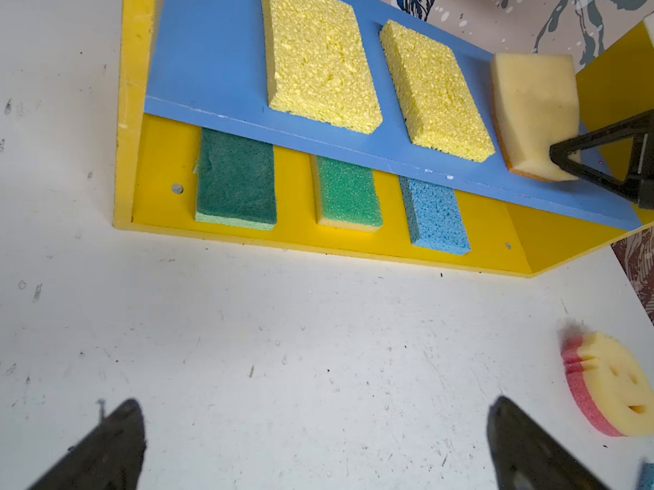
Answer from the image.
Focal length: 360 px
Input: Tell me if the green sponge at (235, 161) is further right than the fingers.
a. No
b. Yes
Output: a
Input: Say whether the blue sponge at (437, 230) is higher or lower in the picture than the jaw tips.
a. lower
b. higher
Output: b
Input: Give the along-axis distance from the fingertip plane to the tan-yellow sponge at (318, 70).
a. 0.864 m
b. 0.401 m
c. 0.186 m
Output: c
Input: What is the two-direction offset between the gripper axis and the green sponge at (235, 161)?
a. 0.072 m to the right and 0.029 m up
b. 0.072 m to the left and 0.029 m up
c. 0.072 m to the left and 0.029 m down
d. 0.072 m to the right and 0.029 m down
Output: c
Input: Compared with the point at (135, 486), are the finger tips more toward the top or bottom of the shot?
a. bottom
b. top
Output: b
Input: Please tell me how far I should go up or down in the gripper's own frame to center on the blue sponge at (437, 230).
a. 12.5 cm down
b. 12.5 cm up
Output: a
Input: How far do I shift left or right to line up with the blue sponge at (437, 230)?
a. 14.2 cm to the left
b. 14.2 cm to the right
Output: b
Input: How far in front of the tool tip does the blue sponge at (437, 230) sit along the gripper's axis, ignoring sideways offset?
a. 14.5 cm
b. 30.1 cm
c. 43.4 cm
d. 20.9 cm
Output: b
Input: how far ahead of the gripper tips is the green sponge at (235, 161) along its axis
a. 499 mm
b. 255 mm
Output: b
